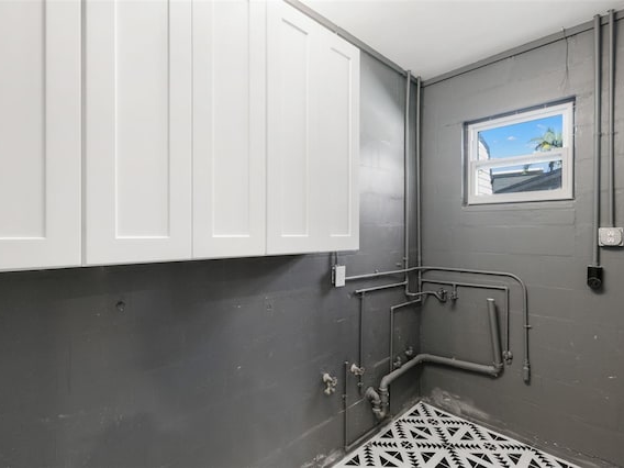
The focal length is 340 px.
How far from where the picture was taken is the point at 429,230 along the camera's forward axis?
111 inches

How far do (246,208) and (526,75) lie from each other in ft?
7.32

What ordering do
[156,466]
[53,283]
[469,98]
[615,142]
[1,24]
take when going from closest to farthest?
[1,24], [53,283], [156,466], [615,142], [469,98]

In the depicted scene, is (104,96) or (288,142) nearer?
(104,96)

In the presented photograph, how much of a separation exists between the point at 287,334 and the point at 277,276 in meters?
0.33

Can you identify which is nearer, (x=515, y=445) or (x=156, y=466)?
(x=156, y=466)

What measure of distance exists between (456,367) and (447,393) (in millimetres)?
236

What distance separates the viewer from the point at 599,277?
2.03 meters

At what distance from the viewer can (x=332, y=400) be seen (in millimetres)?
2093

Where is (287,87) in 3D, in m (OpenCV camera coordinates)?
(-0.11, -0.62, 1.42)

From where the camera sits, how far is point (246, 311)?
164cm

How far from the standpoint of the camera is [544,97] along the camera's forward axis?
2.27 metres

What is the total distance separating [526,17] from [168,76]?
2142 mm

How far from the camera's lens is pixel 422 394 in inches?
111

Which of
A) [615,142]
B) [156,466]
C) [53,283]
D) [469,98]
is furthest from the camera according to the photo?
[469,98]

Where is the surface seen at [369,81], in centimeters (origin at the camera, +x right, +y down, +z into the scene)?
(40, -107, 238)

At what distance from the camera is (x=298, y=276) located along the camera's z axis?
6.22 ft

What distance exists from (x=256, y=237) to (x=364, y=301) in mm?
1251

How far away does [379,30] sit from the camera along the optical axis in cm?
216

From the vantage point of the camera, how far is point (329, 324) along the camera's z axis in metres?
2.08

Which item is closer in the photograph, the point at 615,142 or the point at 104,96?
the point at 104,96

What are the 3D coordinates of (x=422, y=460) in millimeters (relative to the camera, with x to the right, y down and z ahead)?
(661, 1364, 2052)

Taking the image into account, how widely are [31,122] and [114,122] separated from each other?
0.61 ft
